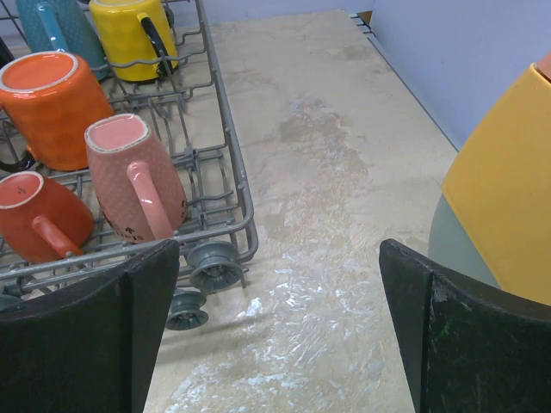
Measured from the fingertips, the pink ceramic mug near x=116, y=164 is 14 centimeters away.
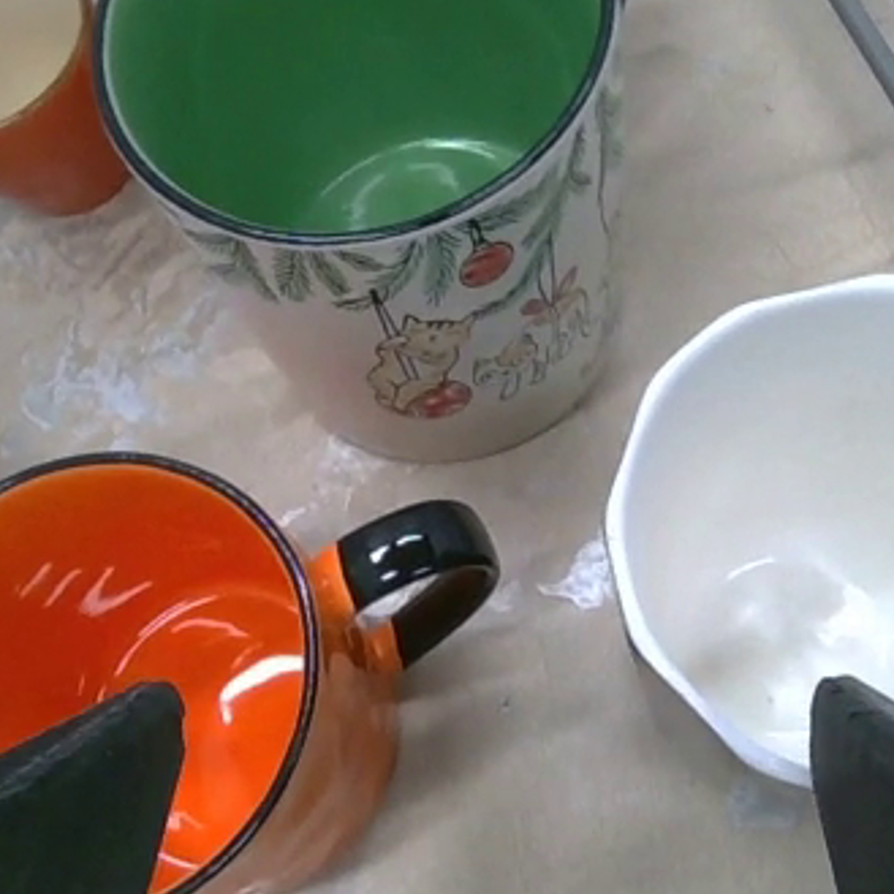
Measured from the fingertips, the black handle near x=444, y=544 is 6 centimeters away.
